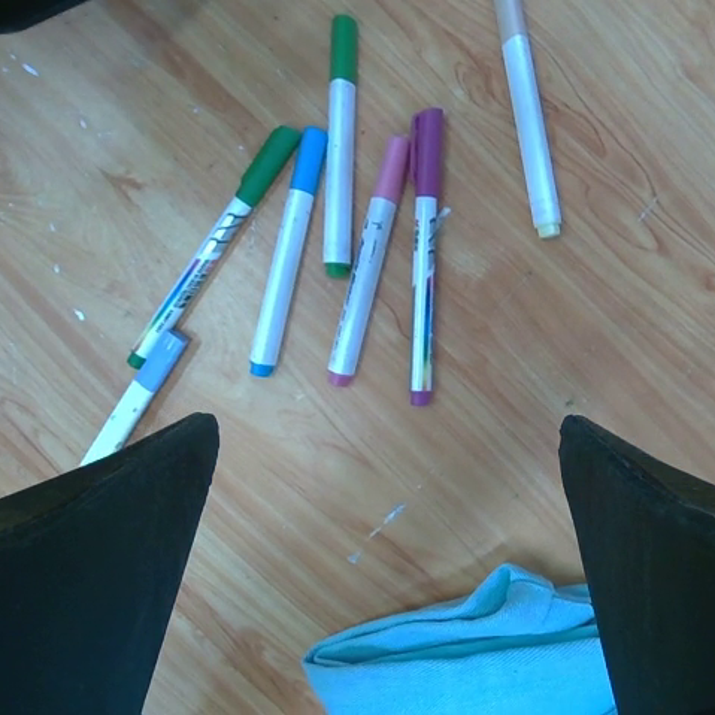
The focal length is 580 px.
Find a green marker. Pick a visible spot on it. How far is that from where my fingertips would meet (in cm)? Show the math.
Where the fingertips would meet: pixel (385, 431), depth ≈ 14.9 cm
Green marker: pixel (281, 145), depth ≈ 27.7 cm
Forward = object depth - fingertip depth = 27.7 - 14.9 = 12.8 cm
Right of the fingertips ≈ -5.6 cm
Down from the fingertips ≈ -12.0 cm
Distance = sqrt(forward^2 + right^2 + down^2) = sqrt(12.8^2 + (-5.6)^2 + (-12.0)^2) = 18.4 cm
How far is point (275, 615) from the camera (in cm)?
30.3
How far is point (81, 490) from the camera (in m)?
0.09
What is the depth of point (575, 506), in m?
0.14
